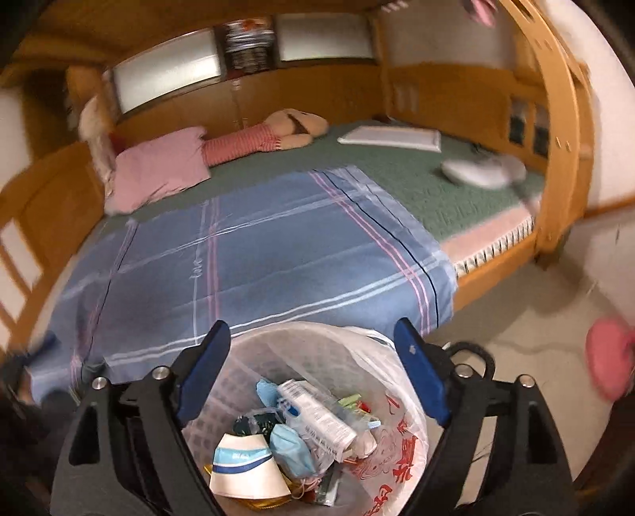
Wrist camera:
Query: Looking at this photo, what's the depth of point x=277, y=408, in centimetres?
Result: About 29.0 centimetres
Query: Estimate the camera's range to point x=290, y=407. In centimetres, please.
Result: About 27.8 centimetres
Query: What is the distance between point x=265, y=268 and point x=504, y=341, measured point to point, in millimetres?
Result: About 759 millimetres
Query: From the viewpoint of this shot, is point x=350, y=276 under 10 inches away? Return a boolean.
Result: False
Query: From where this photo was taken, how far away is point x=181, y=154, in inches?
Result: About 38.0 inches
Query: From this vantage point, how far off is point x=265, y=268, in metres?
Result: About 0.449 metres
